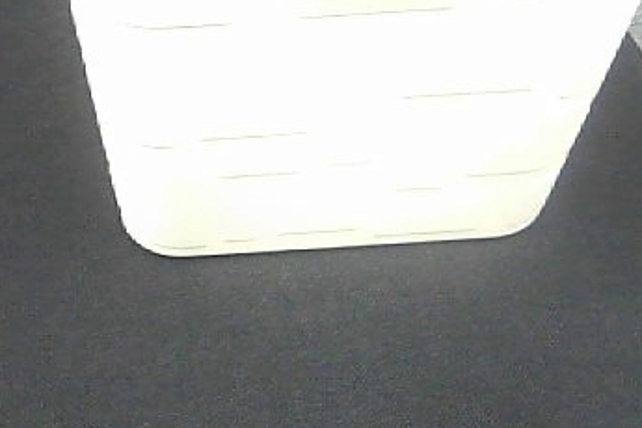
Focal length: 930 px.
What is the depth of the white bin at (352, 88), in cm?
37.6
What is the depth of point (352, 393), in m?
0.41
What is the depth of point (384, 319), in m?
0.43
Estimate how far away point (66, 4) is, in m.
0.59
